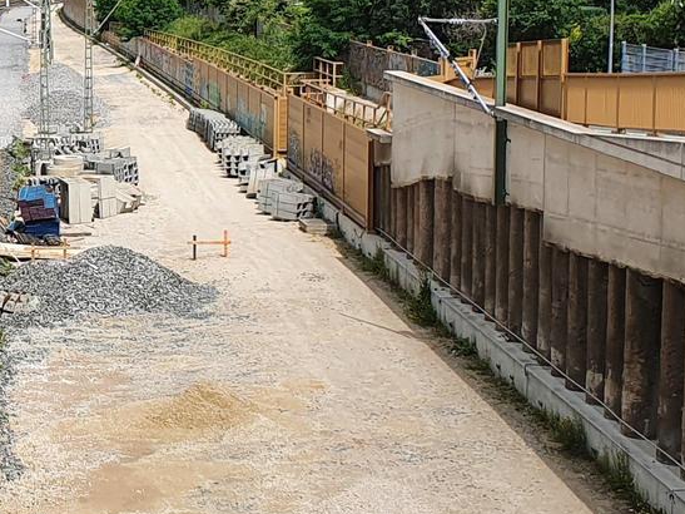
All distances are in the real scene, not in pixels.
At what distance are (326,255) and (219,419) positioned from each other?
858 inches

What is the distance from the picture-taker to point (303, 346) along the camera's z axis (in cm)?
4275

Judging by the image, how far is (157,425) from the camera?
34899 millimetres

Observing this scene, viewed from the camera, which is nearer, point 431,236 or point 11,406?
point 11,406

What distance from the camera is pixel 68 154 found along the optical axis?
77.3m

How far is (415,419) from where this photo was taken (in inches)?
1427

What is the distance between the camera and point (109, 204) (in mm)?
64978

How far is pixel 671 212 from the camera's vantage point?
31023mm

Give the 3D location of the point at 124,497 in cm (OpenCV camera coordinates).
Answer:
(-306, 341, 3025)

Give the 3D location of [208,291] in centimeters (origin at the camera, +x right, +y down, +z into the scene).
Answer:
(-305, 78, 4922)

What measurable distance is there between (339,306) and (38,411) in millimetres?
13504

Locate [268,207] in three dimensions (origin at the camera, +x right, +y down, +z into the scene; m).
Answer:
(-2.21, -1.47, 64.25)

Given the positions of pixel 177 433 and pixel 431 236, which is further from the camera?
pixel 431 236

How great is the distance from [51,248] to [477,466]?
81.6ft

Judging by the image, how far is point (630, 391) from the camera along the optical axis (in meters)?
32.6

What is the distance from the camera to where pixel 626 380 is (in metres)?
32.8

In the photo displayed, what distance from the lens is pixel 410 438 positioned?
3476 centimetres

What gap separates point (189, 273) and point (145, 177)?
2216 centimetres

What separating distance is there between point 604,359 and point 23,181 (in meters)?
38.9

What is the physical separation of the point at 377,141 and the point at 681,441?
90.6 ft
